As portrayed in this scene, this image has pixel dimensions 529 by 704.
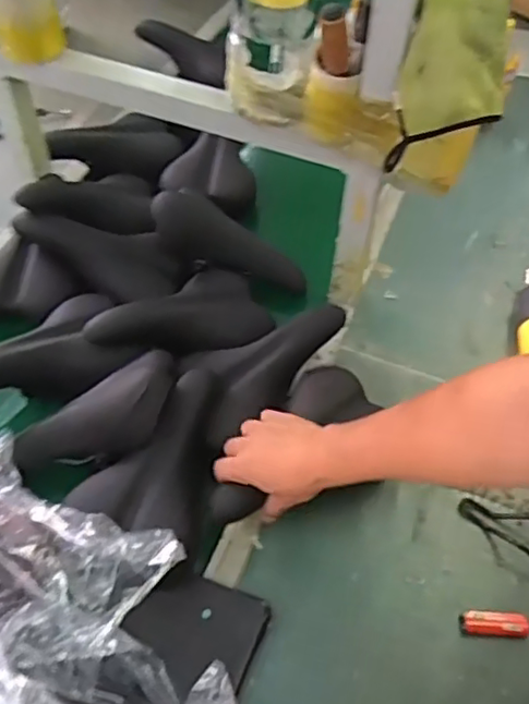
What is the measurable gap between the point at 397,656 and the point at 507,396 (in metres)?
0.389

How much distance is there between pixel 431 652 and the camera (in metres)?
0.739

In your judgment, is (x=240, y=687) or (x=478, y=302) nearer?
(x=240, y=687)

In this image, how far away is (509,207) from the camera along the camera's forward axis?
3.801 feet

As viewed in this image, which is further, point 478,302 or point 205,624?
point 478,302

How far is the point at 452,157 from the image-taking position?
2.621 feet

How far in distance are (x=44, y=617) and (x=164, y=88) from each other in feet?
2.078

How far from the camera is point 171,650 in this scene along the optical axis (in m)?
0.732

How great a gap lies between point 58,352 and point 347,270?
0.413 meters

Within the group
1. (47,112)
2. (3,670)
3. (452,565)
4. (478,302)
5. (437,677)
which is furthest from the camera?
(47,112)

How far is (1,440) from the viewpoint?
0.775 meters

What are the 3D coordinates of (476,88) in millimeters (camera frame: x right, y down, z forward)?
(221, -275, 672)

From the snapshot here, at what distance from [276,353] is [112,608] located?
0.356m

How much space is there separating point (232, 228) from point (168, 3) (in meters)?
1.182

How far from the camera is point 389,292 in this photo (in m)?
1.036

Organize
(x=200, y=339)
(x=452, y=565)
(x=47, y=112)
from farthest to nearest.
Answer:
(x=47, y=112) → (x=200, y=339) → (x=452, y=565)

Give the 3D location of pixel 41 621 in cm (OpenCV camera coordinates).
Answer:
(-19.0, 23.1, 60.4)

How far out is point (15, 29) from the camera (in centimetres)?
87.3

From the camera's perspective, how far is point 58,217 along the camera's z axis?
1.003 metres

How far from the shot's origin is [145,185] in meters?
1.115

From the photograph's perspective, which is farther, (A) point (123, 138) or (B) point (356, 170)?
(A) point (123, 138)

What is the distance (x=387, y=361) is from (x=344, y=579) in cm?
31.8

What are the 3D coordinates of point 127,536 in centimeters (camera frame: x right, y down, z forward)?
(-14.1, 19.1, 71.9)
